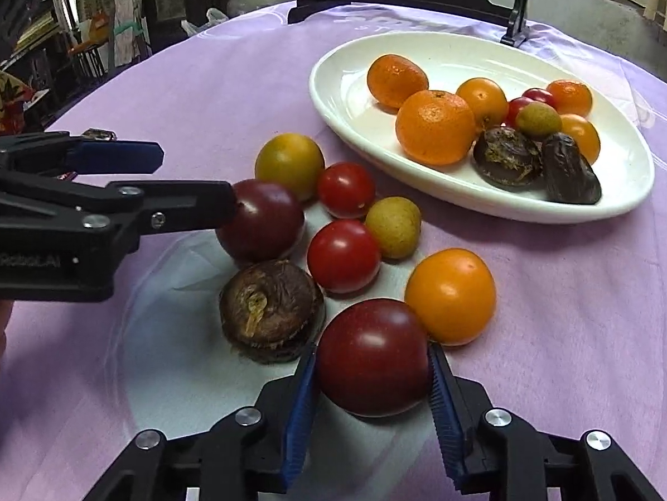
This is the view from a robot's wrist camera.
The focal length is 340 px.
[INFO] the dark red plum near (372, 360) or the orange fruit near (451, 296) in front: dark red plum
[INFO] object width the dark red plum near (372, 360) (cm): 3.4
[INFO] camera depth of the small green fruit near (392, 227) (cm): 14.5
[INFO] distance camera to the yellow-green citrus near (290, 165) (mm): 160
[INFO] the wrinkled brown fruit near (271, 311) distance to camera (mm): 119
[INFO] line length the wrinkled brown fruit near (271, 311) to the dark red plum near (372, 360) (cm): 4.5
